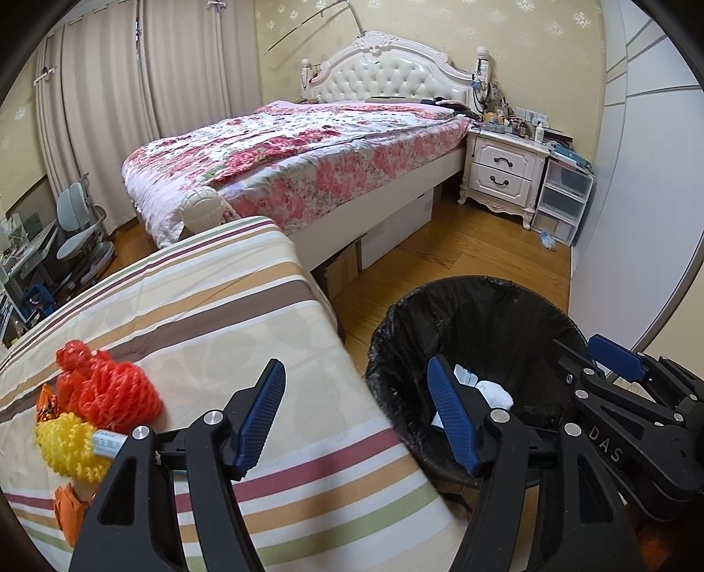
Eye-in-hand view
Query: Depth reading at the bin @ x=484, y=308? Roughly is fine.
Result: 33 cm.
Query: Need depth of the striped-cloth table @ x=219, y=317 from the camera. Roughly is fine.
Result: 21 cm.
Query: Is the distance from the camera to the floral quilt @ x=299, y=154 smaller than the distance from the camera to the white nightstand @ x=502, y=172? (Y/N)
Result: Y.
Query: The spot at pixel x=306, y=320 is it farther from camera than the spot at pixel x=137, y=178? (Y/N)
Result: N.
Query: Is the spot at pixel x=330, y=131 less than 40 cm out from the lens? (Y/N)
Result: N.
Query: Give an estimate of the distance between the bin @ x=484, y=308 and the floral quilt @ x=299, y=154. Roughly is fine.
Result: 61 cm.
Query: Can you tell me which is farther away, the spot at pixel x=542, y=438 or the spot at pixel x=437, y=515?
Result: The spot at pixel x=437, y=515.
